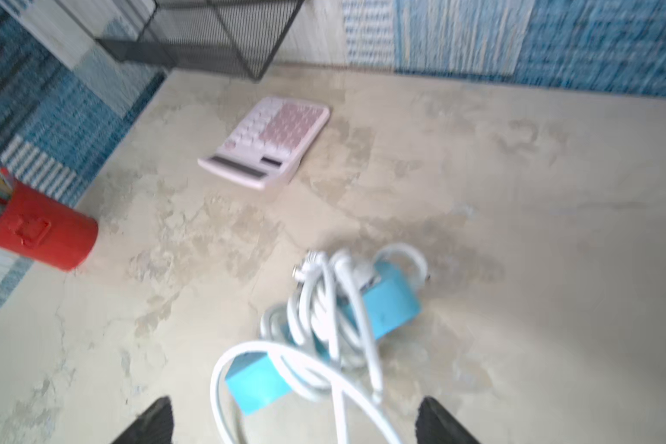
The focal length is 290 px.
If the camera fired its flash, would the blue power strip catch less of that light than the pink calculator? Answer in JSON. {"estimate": "no"}
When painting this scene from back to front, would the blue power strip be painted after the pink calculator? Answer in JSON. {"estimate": "yes"}
